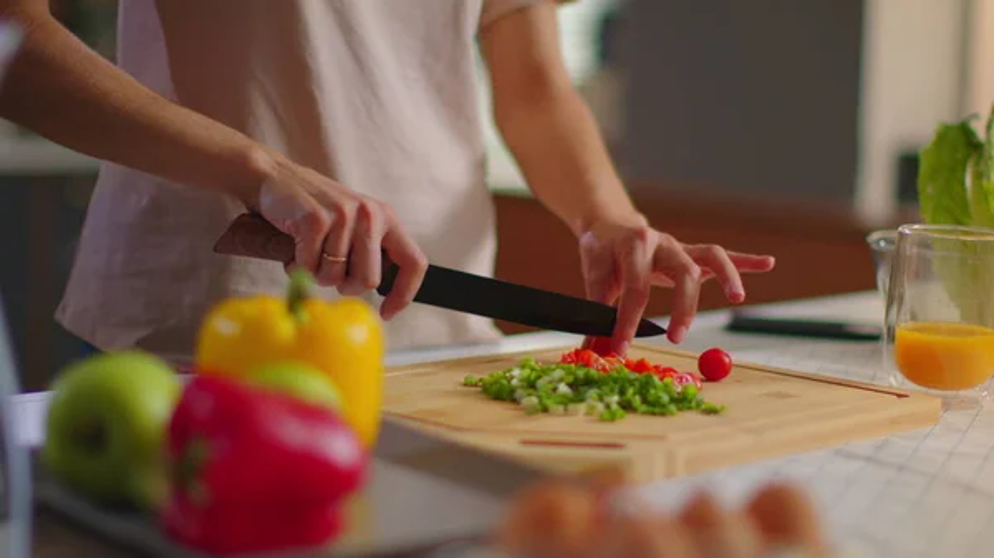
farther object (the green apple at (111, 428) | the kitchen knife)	kitchen knife
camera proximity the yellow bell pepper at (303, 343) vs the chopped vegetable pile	yellow bell pepper
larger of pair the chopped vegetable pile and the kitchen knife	kitchen knife
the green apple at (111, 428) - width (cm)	7
